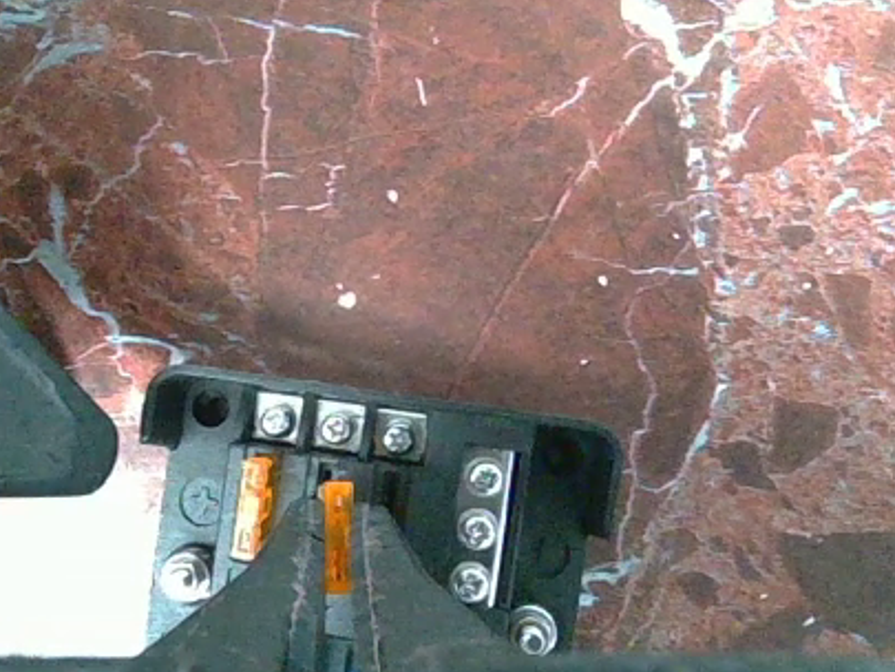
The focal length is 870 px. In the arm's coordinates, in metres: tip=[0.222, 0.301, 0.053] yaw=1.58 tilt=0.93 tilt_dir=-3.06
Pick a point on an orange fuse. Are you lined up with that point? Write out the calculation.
Orange fuse: pixel (341, 533)
Going straight down, the gripper lands at: (341, 508)
Offset right in the picture: about 0.007 m
Offset up in the picture: about 0.000 m
Picture right, in the arm's axes = (cos(yaw), sin(yaw)) = (cos(1.58), sin(1.58)) = (-0.009, 1.000)
Picture up, in the arm's axes = (-sin(yaw), cos(yaw)) = (-1.000, -0.009)
Move = offset right * picture right + offset up * picture up = 0.007 * (-0.009, 1.000) + 0.000 * (-1.000, -0.009) = (0.000, 0.007) m
New position = tip + move = (0.222, 0.301) + (0.000, 0.007) = (0.222, 0.308) m
Distance to move = sqrt(0.000^2 + 0.007^2) = 0.007 m
Lined up (within 0.02 m)? 0.007 < 0.02, so yes
